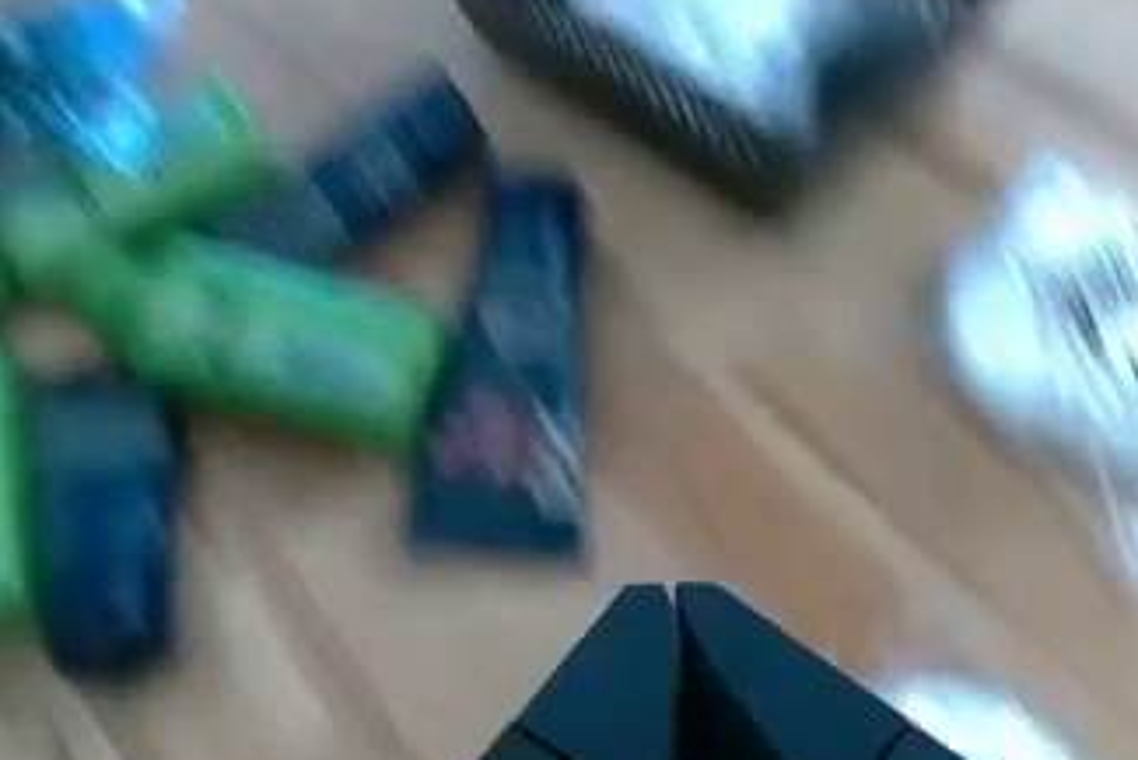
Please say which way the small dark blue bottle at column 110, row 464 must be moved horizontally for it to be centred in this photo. Right
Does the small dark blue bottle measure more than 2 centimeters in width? Yes
